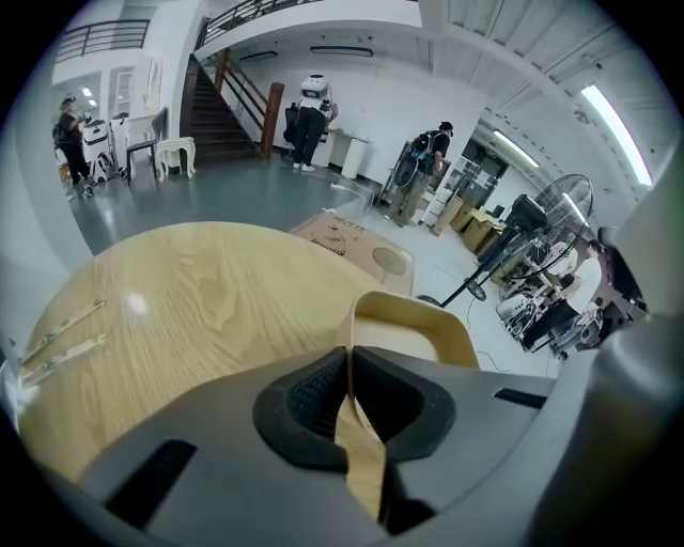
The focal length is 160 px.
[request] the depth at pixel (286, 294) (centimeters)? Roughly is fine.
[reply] 19
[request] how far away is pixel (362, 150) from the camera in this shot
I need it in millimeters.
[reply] 2458
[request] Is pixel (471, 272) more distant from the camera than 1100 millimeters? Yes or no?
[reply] Yes.
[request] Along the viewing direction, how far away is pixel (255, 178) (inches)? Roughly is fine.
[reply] 61
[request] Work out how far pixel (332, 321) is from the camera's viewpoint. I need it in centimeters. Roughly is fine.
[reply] 19
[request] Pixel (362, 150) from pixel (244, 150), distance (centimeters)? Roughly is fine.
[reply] 202
